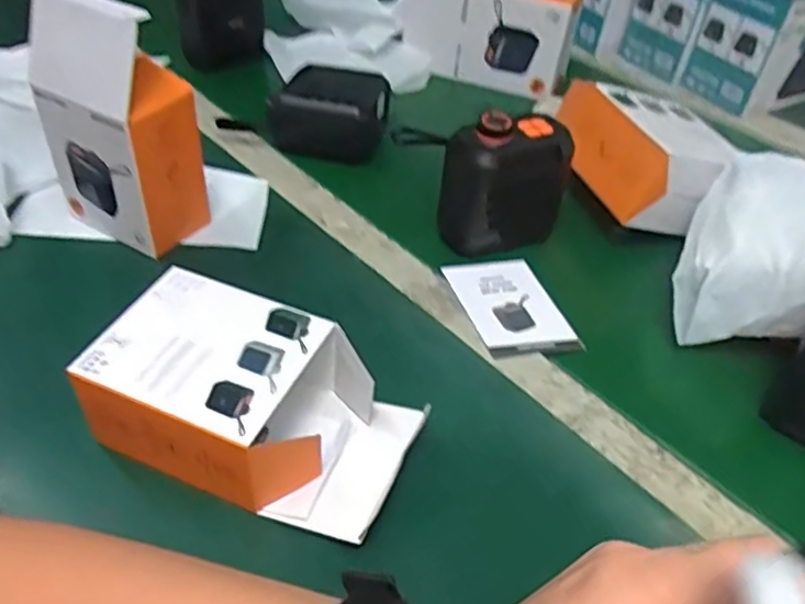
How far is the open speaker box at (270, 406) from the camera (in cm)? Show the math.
Edge pixels: (98, 334), (401, 468)
Real span ≈ 18.7 cm
Span in the image = √((401 - 98)² + (468 - 334)²) = 331 px
Focal length ≈ 690 px
Distance from the camera = focal length × real span / span in the image = 690 × 18.7 / 331 = 39.0 cm
